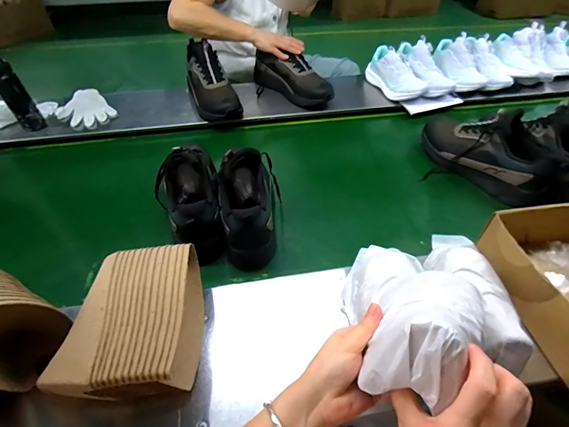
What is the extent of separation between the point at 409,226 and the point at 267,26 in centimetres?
80.3

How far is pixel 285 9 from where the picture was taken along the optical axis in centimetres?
106.0

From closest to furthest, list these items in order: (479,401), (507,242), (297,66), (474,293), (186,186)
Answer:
(479,401)
(474,293)
(507,242)
(186,186)
(297,66)

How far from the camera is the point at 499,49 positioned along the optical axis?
3.415 feet

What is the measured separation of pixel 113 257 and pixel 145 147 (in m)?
0.545

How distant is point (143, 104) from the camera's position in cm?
103.6

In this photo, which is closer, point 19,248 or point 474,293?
point 474,293

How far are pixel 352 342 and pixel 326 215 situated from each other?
0.434m

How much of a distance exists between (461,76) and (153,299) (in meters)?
1.095

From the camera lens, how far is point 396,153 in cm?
88.4

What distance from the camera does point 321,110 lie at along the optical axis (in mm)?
1006

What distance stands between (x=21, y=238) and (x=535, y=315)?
42.91 inches

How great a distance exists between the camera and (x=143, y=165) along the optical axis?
3.029 ft

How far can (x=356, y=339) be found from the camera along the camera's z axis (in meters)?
0.325

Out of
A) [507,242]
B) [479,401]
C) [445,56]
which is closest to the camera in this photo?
[479,401]

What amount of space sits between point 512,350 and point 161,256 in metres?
0.481

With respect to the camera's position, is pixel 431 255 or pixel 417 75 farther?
pixel 417 75

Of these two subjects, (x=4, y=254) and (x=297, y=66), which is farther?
(x=297, y=66)

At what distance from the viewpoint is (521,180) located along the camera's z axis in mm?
693

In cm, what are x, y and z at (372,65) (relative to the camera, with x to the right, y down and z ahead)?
(28.8, -48.4, 104.9)

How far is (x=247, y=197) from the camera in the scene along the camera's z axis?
65.1 centimetres

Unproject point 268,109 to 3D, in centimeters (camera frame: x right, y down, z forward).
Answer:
(-5.3, -34.3, 105.7)

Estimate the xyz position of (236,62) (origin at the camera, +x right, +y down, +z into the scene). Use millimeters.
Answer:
(-167, -522, 1108)
